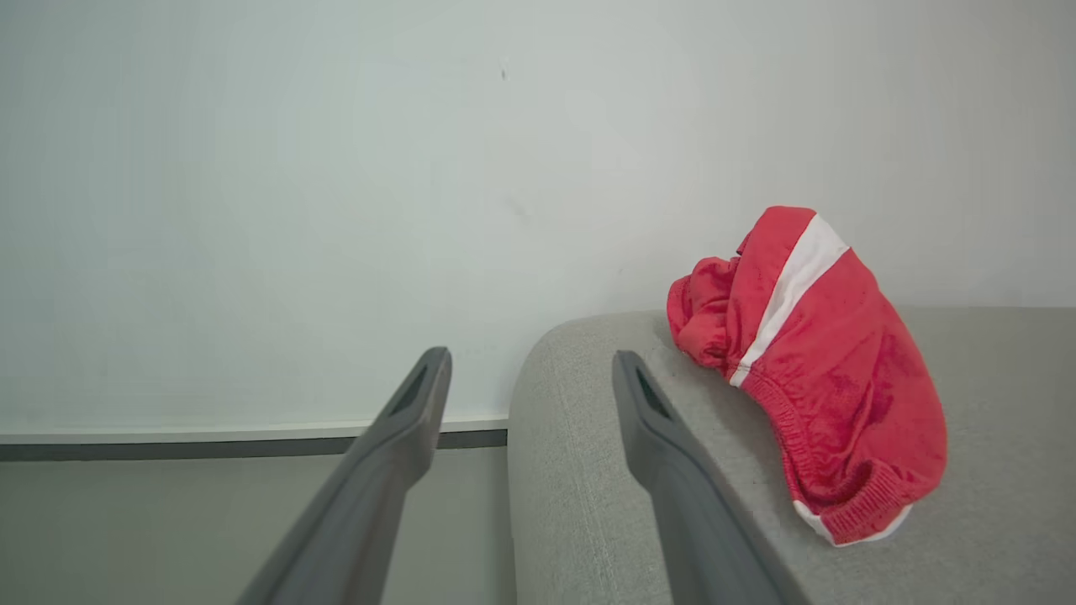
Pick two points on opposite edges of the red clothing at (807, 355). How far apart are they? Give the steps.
Physical size: about 20.8 cm
Opposite edges: (736, 257), (914, 502)
Size in the image = sqrt((914 - 736)^2 + (502 - 257)^2) = 303 px
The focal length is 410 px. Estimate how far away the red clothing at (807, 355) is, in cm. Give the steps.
Distance = focal length * physical size / size in the image = 410 * 20.8 / 303 = 28.1 cm
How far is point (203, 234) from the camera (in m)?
0.527
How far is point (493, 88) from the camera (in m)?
0.484
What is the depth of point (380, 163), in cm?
51.1
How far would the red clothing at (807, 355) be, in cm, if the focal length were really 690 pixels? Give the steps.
Distance = focal length * physical size / size in the image = 690 * 20.8 / 303 = 47.4 cm
